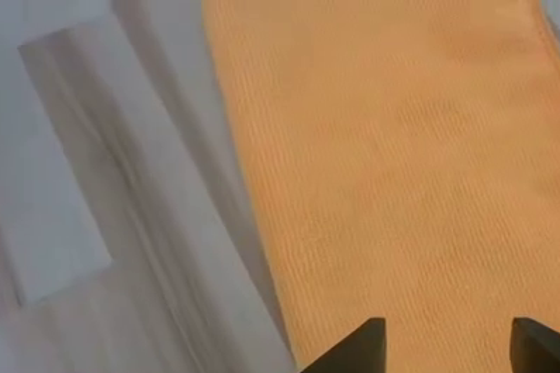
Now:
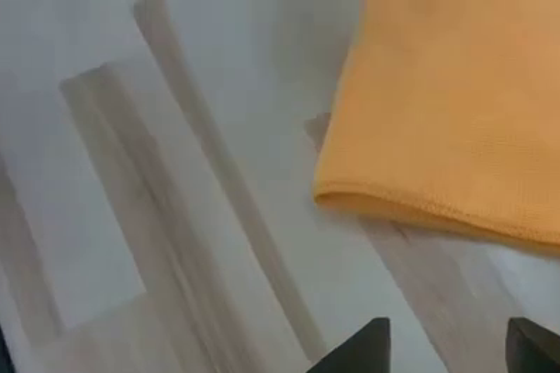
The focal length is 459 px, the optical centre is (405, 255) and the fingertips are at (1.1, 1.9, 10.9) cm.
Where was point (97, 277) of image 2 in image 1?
[61, 248]
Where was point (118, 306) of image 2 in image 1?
[84, 277]
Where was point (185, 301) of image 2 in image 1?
[154, 275]
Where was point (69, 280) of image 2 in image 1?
[31, 250]
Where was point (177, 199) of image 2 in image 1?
[144, 168]
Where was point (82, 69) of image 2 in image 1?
[41, 32]
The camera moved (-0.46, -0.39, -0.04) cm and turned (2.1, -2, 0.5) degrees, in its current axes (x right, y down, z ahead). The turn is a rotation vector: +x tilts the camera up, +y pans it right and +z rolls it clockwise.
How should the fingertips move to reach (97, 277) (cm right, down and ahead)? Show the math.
Same point in image 1: (61, 248)
Lens distortion: small
Without the rotation = (61, 248) rotated by (-2.1, 2, -0.5) degrees = (85, 268)
Disparity in x = 85 − 97 = -12 px
Pixels from centre = 85 − 405 = -320 px
Depth = (focal length × move right − pixels from centre × move ahead) ÷ disparity = (459 × (-0.46) − (-320) × (-0.04)) ÷ (-12) = (-211.14 − 12.8) ÷ (-12) = -223.94 ÷ (-12) = 18.7 cm
Right of the camera ≈ -12.7 cm
Down from the camera ≈ 0.9 cm
From the fingertips = (right, down, depth) − fingertips = (-12.7, 0.9, 18.7) − (1.1, 1.9, 10.9) = (-13.8, -1.0, 7.8) cm
Would closing now pinch that exact spot? no
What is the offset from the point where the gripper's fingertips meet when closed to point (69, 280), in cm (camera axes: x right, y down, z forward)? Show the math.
Same point in image 1: (31, 250)
Lens distortion: small
Without the rotation = (31, 250) rotated by (-2.1, 2, -0.5) degrees = (57, 270)
Disparity in x = 57 − 69 = -12 px
Pixels from centre = 57 − 405 = -348 px
Depth = (focal length × move right − pixels from centre × move ahead) ÷ disparity = (459 × (-0.46) − (-348) × (-0.04)) ÷ (-12) = (-211.14 − 13.92) ÷ (-12) = -225.06 ÷ (-12) = 18.8 cm
Right of the camera ≈ -13.9 cm
Down from the camera ≈ 1.1 cm
From the fingertips = (right, down, depth) − fingertips = (-13.9, 1.1, 18.8) − (1.1, 1.9, 10.9) = (-15.0, -0.8, 7.9) cm
Would closing now pinch that exact spot? no
